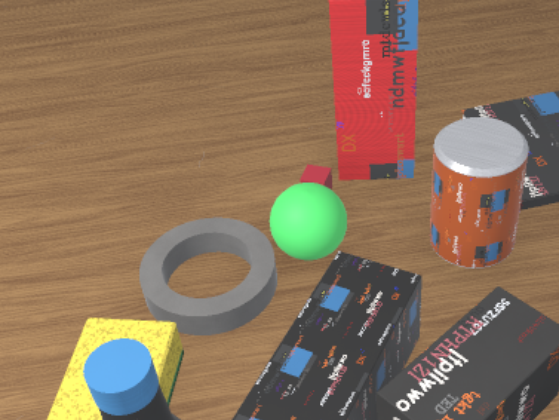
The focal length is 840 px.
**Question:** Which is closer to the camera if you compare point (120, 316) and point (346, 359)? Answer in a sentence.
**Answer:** That would be point (346, 359).

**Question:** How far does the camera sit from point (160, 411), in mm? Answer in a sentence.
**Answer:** The depth is 389 mm.

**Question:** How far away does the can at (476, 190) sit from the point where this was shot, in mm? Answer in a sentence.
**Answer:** The depth is 641 mm.

